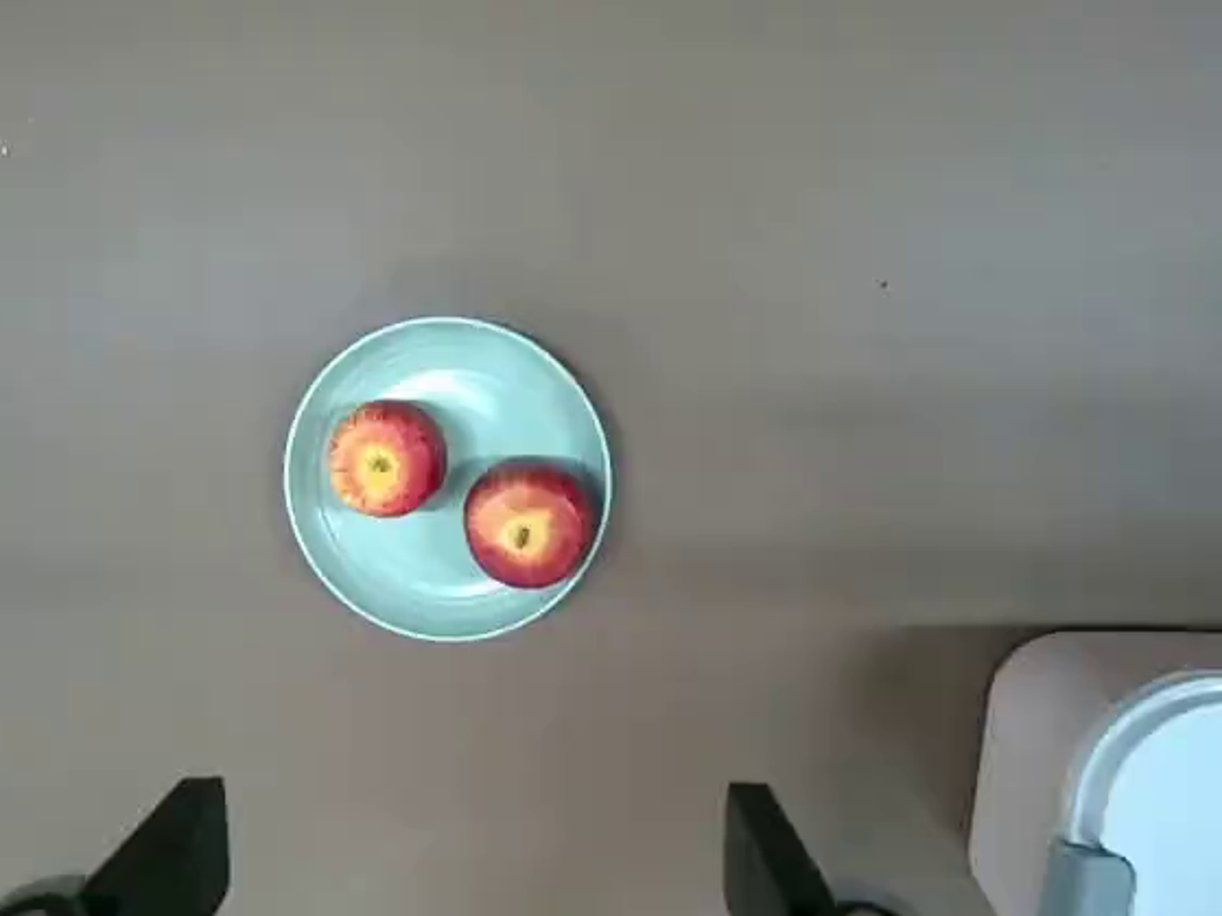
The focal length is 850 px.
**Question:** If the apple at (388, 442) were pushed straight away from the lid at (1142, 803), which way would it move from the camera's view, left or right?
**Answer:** left

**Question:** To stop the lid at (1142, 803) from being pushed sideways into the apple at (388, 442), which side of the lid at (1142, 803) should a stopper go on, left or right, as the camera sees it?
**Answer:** left

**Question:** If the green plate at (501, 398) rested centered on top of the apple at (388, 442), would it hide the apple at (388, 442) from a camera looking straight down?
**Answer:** yes

